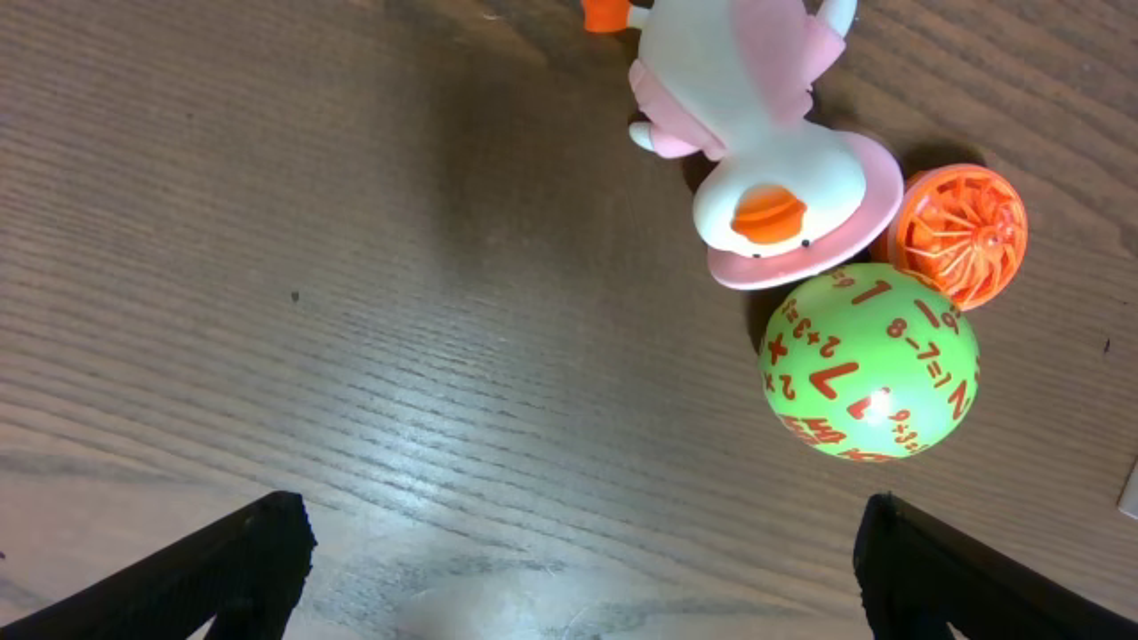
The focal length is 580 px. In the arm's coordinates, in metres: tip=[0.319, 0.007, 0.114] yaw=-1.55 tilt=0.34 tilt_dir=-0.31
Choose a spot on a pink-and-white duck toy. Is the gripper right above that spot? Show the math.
Pink-and-white duck toy: at (801, 192)
Going straight down, the gripper lands at: (531, 366)
Offset right in the picture ~ 0.074 m
Offset up in the picture ~ 0.061 m
Picture right, in the arm's axes = (cos(yaw), sin(yaw)) = (cos(-1.55), sin(-1.55)) = (0.021, -1.000)
Picture up, in the arm's axes = (-sin(yaw), cos(yaw)) = (1.000, 0.021)
Move = offset right * picture right + offset up * picture up = 0.074 * (0.021, -1.000) + 0.061 * (1.000, 0.021) = (0.063, -0.073) m
New position = tip + move = (0.319, 0.007) + (0.063, -0.073) = (0.382, -0.066) m
Length of the move = sqrt(0.063**2 + (-0.073)**2) = 0.096 m
Lined up (within 0.02 m)? 0.096 >= 0.02, so no
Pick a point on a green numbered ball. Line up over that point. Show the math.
Green numbered ball: at (866, 349)
Going straight down, the gripper lands at: (531, 366)
Offset right in the picture ~ 0.093 m
Offset up in the picture ~ 0.017 m
Picture right, in the arm's axes = (cos(yaw), sin(yaw)) = (cos(-1.55), sin(-1.55)) = (0.021, -1.000)
Picture up, in the arm's axes = (-sin(yaw), cos(yaw)) = (1.000, 0.021)
Move = offset right * picture right + offset up * picture up = 0.093 * (0.021, -1.000) + 0.017 * (1.000, 0.021) = (0.019, -0.093) m
New position = tip + move = (0.319, 0.007) + (0.019, -0.093) = (0.338, -0.086) m
Length of the move = sqrt(0.019**2 + (-0.093)**2) = 0.095 m
Already lined up (within 0.02 m)? 0.095 >= 0.02, so no
